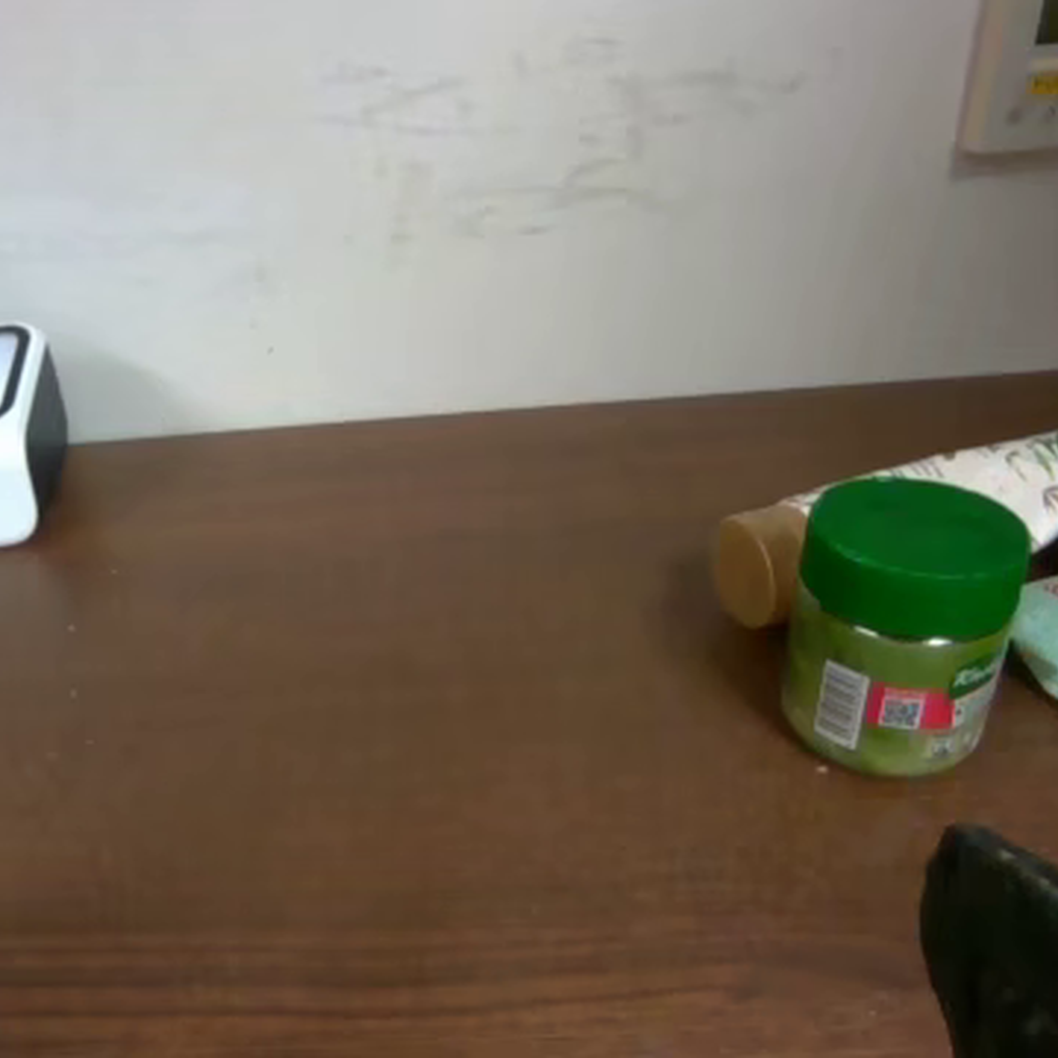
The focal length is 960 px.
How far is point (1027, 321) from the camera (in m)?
0.61
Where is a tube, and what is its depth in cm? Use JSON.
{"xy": [1047, 474], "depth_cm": 41.1}
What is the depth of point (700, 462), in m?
0.54
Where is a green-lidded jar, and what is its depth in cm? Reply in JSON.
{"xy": [918, 548], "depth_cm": 29.5}
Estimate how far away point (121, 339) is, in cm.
59.8
